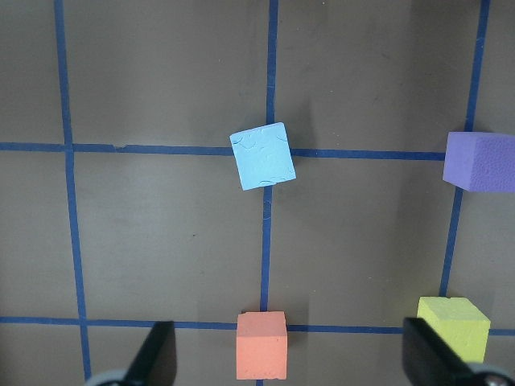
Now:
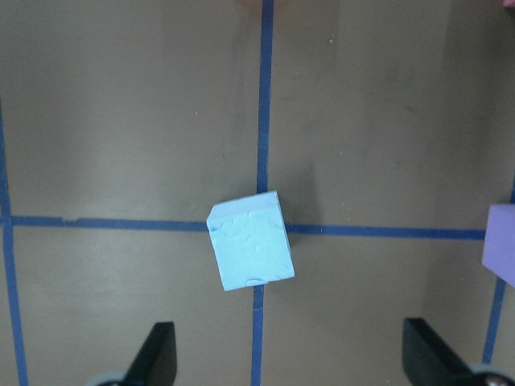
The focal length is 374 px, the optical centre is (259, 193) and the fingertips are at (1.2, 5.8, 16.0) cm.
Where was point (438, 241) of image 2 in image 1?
[409, 162]
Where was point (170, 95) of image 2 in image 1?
[198, 46]
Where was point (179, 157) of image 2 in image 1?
[205, 95]
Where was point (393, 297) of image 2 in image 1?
[373, 208]
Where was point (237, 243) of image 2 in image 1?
[253, 153]
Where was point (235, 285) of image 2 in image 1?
[251, 186]
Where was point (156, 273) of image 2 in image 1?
[187, 189]
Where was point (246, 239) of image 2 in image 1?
[259, 150]
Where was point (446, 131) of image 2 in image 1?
[413, 73]
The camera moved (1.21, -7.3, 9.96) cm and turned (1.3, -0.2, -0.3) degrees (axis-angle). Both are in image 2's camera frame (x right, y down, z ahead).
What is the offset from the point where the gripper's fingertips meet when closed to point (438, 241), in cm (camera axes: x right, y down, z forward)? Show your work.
Same point in image 1: (409, 162)
Lens distortion: small
With the camera's turn undone = (409, 162) rotated by (-1.3, 0.2, 0.3) degrees = (410, 171)
Parallax in y = 171 − 241 = -70 px
Pixels from centre = 171 − 193 = -22 px
Depth = (focal length × move down − pixels from centre × move ahead) ÷ parallax = (374 × (-7.3) − (-22) × 9.96) ÷ (-70) = (-2730.2 − (-219.12)) ÷ (-70) = -2511.08 ÷ (-70) = 35.9 cm
Right of the camera = (x − centre x) × depth ÷ focal length = (438 − 259) × 35.9 ÷ 374 = 17.2 cm
Down from the camera = (y − centre y) × depth ÷ focal length = (241 − 193) × 35.9 ÷ 374 = 4.6 cm
Offset = (right, down, depth) − fingertips = (17.2, 4.6, 35.9) − (1.2, 5.8, 16.0) = (16.0, -1.2, 19.9) cm
Between the fingers? no
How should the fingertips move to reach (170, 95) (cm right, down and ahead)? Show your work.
Same point in image 1: (198, 46)
Lens distortion: small
With the camera's turn undone = (198, 46) rotated by (-1.3, 0.2, 0.3) degrees = (201, 55)
Parallax in y = 55 − 95 = -40 px
Pixels from centre = 55 − 193 = -138 px
Depth = (focal length × move down − pixels from centre × move ahead) ÷ parallax = (374 × (-7.3) − (-138) × 9.96) ÷ (-40) = (-2730.2 − (-1374.48)) ÷ (-40) = -1355.72 ÷ (-40) = 33.9 cm
Right of the camera = (x − centre x) × depth ÷ focal length = (170 − 259) × 33.9 ÷ 374 = -8.1 cm
Down from the camera = (y − centre y) × depth ÷ focal length = (95 − 193) × 33.9 ÷ 374 = -8.9 cm
Offset = (right, down, depth) − fingertips = (-8.1, -8.9, 33.9) − (1.2, 5.8, 16.0) = (-9.3, -14.7, 17.9) cm
Between the fingers? no
